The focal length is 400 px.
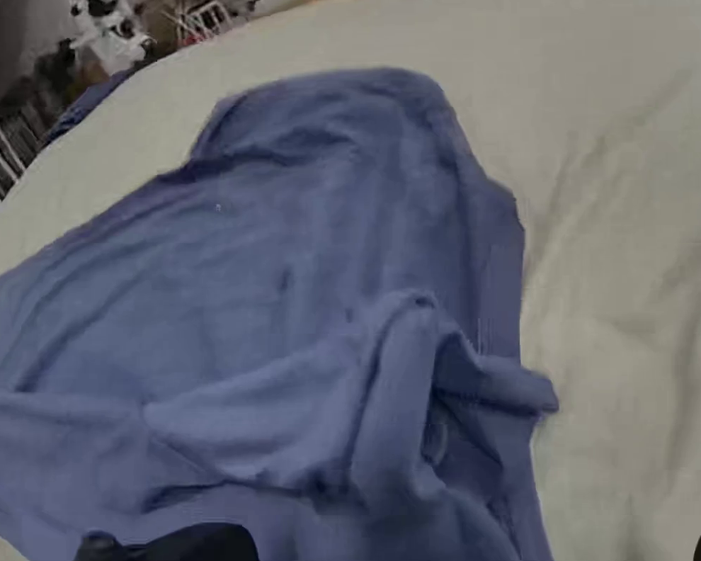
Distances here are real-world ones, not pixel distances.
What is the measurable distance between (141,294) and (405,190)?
0.844 feet

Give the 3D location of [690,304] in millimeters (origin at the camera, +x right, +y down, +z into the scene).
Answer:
(156, 7, 140)

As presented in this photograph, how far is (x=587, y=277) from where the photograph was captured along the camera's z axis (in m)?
0.17

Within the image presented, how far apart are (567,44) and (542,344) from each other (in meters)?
0.36

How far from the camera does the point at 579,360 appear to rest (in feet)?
0.49

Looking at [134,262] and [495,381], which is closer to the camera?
[495,381]

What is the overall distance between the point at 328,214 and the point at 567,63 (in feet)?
0.86

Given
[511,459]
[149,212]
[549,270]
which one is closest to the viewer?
[511,459]

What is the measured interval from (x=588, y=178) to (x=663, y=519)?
0.20 metres

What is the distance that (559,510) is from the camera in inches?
4.66

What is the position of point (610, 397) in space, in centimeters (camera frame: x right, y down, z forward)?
(10.5, 4.7, 13.5)

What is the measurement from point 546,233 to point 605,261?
0.120ft

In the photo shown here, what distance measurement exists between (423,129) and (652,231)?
178mm

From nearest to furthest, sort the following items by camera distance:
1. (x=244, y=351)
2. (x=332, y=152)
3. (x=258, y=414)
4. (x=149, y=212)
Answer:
(x=258, y=414) < (x=244, y=351) < (x=332, y=152) < (x=149, y=212)

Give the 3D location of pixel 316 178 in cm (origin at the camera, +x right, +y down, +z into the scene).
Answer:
(-2.8, -7.6, 30.0)

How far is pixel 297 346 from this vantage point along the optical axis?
246mm

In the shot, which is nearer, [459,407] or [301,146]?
[459,407]

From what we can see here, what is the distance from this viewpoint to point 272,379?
0.740 ft

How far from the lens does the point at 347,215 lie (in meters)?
0.30

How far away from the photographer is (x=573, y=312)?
0.16 meters

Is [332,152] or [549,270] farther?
[332,152]

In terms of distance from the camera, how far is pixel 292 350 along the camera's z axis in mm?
245

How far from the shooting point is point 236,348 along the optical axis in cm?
26.9
